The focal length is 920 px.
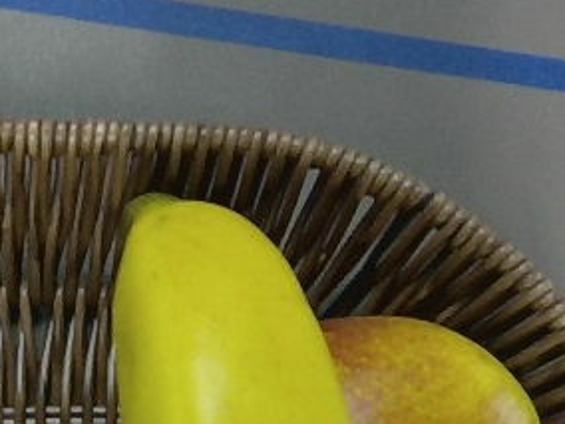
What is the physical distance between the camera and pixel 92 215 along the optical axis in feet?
0.726

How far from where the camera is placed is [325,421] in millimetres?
160

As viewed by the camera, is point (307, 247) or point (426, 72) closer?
point (307, 247)

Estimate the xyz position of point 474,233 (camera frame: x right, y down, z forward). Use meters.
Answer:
(0.046, 0.005, 0.229)

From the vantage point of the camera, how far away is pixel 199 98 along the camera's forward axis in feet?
0.867

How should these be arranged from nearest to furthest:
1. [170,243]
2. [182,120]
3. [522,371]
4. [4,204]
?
[170,243], [4,204], [522,371], [182,120]

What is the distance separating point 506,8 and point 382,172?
9.4 centimetres

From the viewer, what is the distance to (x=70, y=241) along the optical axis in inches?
8.92

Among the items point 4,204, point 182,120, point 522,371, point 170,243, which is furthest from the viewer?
point 182,120

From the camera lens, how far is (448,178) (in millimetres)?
276

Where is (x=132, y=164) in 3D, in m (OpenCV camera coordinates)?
(-0.035, -0.011, 0.212)

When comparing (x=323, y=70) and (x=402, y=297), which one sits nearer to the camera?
(x=402, y=297)

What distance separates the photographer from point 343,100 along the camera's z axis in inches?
10.77

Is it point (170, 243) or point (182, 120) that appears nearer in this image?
point (170, 243)

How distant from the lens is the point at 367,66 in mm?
277

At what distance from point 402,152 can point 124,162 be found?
0.315ft

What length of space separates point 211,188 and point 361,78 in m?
0.076

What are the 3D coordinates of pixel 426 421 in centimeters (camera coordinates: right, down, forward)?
(3.0, 4.3, 19.6)

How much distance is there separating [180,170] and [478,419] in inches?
3.37

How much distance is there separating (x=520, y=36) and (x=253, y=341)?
16.8 centimetres

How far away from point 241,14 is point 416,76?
0.182ft

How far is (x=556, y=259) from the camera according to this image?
0.914 ft

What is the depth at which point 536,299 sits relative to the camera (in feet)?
0.763
